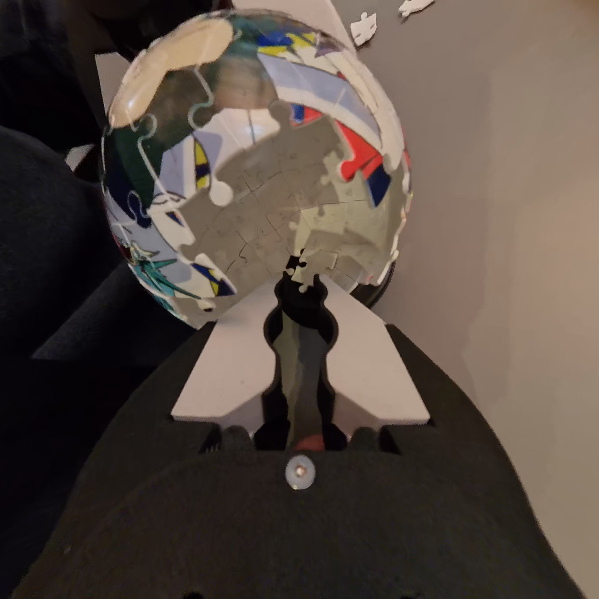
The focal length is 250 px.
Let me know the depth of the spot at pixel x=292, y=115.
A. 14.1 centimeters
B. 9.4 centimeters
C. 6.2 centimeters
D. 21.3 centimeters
C.
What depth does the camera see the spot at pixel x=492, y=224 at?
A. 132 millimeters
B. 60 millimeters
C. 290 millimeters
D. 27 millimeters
A.
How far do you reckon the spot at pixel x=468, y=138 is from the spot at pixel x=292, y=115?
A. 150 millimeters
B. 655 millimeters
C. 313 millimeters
A.
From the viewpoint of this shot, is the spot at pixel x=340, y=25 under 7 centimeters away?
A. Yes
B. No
B.
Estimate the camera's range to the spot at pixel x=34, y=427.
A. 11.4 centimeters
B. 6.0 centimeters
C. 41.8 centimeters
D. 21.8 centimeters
A.
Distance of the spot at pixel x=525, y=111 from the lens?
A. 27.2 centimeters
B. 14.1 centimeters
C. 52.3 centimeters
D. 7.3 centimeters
B.
